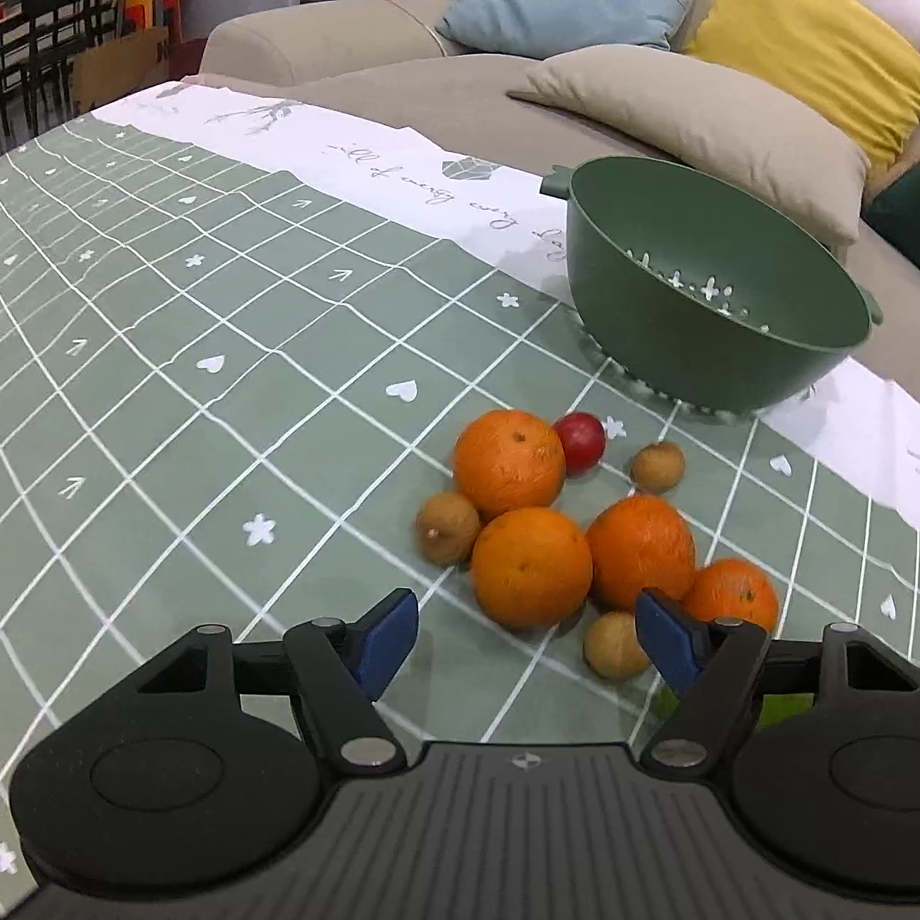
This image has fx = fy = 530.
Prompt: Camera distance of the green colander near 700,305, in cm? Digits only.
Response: 20.9

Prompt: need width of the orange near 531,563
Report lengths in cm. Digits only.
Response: 4.3

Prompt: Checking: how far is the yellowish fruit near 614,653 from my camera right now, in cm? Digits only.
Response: 18.1

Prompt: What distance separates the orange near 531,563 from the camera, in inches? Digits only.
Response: 7.0

